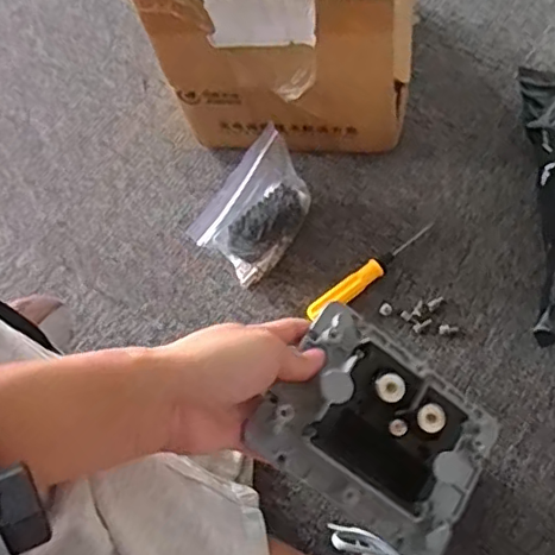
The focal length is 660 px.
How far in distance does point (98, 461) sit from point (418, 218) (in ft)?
1.09

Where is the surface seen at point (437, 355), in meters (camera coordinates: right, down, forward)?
(0.125, 0.061, 0.504)

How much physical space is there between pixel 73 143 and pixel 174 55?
18.3 centimetres

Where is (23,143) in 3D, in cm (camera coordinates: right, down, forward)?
(-22.8, -12.1, 64.6)

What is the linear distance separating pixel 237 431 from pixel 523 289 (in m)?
0.26

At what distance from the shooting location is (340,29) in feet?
1.46

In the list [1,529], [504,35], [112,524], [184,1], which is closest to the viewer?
[1,529]

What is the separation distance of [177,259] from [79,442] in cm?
25.4

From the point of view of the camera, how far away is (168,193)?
0.60m

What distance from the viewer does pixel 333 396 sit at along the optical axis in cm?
40.9

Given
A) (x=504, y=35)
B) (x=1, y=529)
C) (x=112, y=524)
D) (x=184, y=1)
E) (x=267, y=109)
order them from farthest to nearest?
(x=504, y=35) → (x=267, y=109) → (x=184, y=1) → (x=112, y=524) → (x=1, y=529)

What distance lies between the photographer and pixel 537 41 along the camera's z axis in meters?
0.61

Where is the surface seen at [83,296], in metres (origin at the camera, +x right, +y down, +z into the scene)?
(-0.159, 0.017, 0.577)

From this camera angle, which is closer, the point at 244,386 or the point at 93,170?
the point at 244,386

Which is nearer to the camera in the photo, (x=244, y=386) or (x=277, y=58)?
(x=244, y=386)

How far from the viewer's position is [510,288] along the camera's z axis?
51.7cm

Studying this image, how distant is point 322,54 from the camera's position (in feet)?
1.54

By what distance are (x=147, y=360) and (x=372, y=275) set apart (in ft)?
0.78

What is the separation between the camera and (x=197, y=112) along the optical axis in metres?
0.56

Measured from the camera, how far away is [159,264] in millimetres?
576

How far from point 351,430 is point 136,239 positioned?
0.911 feet

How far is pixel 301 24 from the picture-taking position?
45.2 cm
